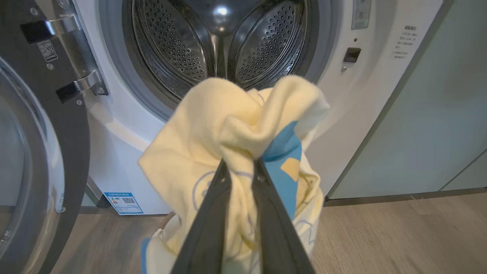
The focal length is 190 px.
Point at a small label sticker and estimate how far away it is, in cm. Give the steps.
Position in the image: (44, 46)
Opposite edges: (43, 41), (52, 60)
Span in pixels = √((52 − 43)² + (60 − 41)²) = 21 px
Physical span ≈ 2.1 cm
Depth = focal length × physical span ÷ span in pixels = 190 × 2.1 ÷ 21 = 19.0 cm
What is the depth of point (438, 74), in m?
0.30
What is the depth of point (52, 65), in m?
0.20
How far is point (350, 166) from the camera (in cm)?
44.9
